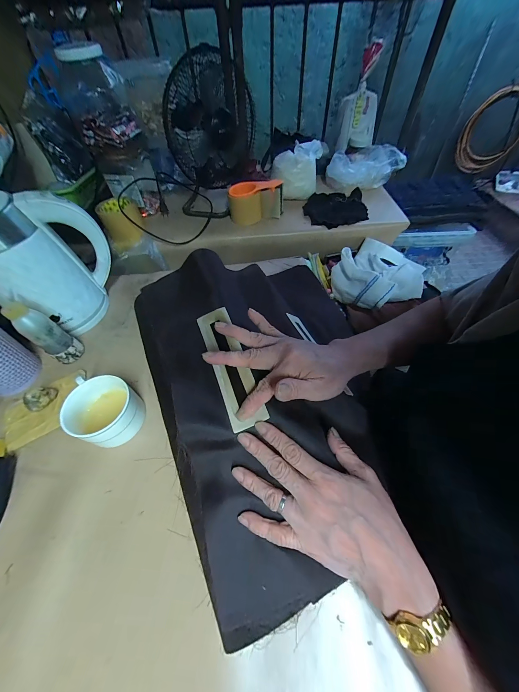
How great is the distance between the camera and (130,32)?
0.740 meters

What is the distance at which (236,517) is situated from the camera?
0.789 ft

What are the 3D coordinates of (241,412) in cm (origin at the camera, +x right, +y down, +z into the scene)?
(-2.0, 7.2, 26.9)

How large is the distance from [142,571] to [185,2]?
1453 millimetres

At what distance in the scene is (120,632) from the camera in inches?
9.87

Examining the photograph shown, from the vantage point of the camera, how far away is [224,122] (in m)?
0.683

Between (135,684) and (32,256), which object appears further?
(32,256)

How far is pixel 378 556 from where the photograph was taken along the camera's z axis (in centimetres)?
20.2

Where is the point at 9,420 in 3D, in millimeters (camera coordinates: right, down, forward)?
(-379, 114, 377)

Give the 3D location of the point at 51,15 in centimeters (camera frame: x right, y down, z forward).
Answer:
(-55.5, -88.3, 66.3)

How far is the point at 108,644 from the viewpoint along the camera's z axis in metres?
0.246

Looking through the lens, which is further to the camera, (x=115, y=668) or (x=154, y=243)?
(x=154, y=243)

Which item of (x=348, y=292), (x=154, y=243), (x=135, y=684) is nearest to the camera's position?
(x=135, y=684)

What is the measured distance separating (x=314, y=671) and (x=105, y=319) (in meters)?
0.575

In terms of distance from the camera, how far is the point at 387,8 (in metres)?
0.899

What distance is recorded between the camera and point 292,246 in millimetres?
743

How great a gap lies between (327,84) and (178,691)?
9.462 ft

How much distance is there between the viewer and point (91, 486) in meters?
0.330

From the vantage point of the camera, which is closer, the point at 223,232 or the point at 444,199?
the point at 223,232

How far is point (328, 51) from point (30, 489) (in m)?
2.633

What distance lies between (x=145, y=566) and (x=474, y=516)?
0.329m

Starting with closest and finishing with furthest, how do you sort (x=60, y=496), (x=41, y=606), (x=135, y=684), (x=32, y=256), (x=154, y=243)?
(x=135, y=684) < (x=41, y=606) < (x=60, y=496) < (x=32, y=256) < (x=154, y=243)

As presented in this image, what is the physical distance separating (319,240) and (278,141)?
56.4 cm
